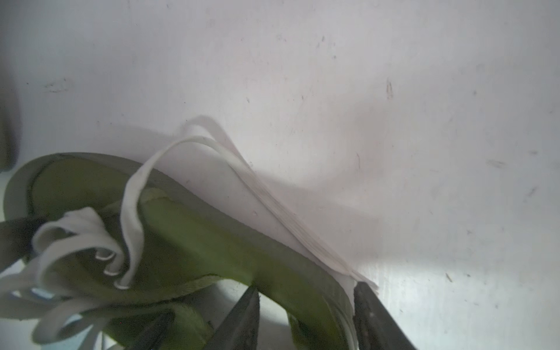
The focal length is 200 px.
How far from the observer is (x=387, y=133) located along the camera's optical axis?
0.377 ft

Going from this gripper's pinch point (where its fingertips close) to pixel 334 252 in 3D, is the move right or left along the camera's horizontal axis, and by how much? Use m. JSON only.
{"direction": "right", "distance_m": 0.025}

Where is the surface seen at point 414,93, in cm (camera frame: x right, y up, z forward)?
(7.2, 4.5, 11.0)

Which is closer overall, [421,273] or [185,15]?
[421,273]

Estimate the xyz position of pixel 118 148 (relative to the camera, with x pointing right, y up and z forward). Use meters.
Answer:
(-0.140, 0.024, 0.163)

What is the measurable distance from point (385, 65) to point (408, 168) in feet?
0.187

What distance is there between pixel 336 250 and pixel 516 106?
0.117 meters

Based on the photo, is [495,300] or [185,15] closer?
[495,300]

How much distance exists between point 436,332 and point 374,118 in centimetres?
12.0

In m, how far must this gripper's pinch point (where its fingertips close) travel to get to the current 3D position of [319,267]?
0.030

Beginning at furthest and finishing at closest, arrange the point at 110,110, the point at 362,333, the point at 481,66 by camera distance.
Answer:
1. the point at 110,110
2. the point at 481,66
3. the point at 362,333

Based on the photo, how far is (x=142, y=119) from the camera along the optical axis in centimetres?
15.6

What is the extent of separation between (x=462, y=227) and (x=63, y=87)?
1.046 ft

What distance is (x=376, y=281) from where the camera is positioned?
11.8 centimetres

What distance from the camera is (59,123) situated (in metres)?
0.179

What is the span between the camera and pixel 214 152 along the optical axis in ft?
0.459

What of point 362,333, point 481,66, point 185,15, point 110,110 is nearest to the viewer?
point 362,333

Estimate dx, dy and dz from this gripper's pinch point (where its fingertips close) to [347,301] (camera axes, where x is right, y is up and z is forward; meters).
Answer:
(0.030, -0.014, 0.017)

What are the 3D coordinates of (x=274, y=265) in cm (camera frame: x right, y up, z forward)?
(-0.6, -3.9, 9.5)

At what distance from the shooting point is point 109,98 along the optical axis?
6.40 inches

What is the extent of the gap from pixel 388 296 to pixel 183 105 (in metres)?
0.183

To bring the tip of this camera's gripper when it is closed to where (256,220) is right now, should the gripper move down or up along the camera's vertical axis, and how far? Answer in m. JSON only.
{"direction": "up", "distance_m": 0.025}

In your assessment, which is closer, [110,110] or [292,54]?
[292,54]

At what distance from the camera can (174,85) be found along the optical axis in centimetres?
14.7

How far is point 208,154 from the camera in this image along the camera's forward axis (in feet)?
0.464

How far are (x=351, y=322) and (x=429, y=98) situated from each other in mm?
119

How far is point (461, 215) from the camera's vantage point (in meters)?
0.106
